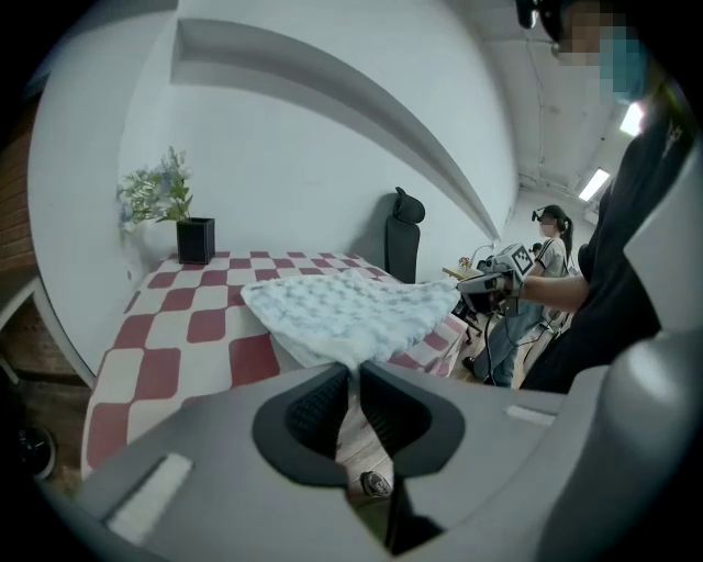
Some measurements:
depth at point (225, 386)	15.5 cm
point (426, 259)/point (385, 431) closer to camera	Point (385, 431)
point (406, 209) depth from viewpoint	83.2 cm
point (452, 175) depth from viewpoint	108.4 cm
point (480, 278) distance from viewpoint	29.8 cm
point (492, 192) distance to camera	155.8 cm
